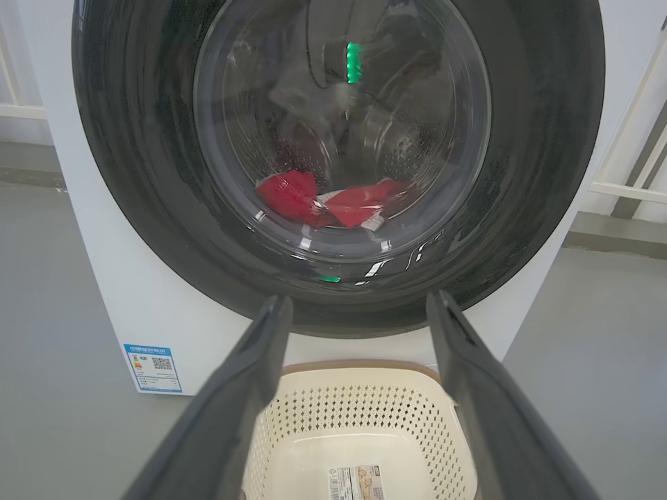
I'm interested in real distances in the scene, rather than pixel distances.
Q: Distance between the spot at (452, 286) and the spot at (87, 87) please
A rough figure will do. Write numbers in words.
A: thirty-nine centimetres
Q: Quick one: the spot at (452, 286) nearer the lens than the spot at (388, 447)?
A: yes
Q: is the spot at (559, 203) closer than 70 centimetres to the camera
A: yes
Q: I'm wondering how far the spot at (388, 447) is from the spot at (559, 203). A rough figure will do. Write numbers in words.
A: forty-three centimetres
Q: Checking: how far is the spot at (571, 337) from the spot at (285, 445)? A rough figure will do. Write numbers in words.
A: seventy centimetres
